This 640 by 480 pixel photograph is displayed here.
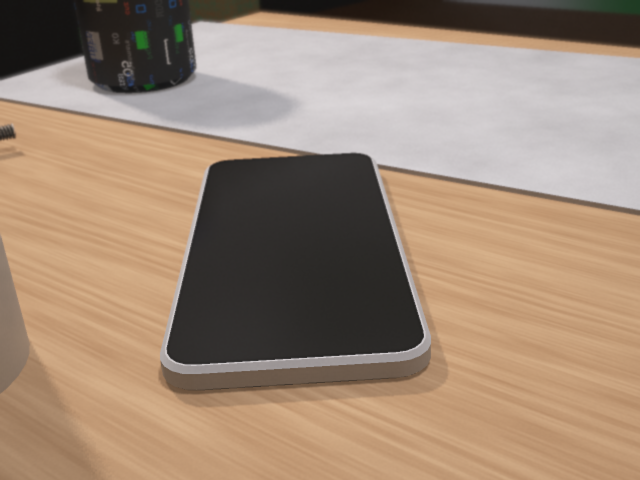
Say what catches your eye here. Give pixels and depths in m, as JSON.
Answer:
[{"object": "phone", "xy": [293, 279], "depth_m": 0.228}]

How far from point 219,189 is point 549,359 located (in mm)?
147

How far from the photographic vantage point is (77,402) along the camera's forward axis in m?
0.193

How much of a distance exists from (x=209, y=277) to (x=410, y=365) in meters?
0.072

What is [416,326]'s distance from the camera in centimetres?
20.3

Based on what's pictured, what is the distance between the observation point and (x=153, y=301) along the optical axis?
0.774 feet

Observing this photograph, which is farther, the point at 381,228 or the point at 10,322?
the point at 381,228

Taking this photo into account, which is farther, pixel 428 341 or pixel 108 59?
pixel 108 59

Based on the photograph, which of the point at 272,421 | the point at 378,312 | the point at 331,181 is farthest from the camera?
the point at 331,181

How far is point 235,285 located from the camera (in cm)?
22.6

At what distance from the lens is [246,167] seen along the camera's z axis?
1.028 feet

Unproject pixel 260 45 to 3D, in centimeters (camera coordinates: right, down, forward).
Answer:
(-4.4, -14.3, 54.6)

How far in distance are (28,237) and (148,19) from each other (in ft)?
0.622

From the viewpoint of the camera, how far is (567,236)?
0.864 feet

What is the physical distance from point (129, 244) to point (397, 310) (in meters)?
0.112

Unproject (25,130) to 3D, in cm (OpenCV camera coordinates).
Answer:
(-15.7, -5.8, 39.7)

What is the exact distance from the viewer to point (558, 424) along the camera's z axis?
17.8cm

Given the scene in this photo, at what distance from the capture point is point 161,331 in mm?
221
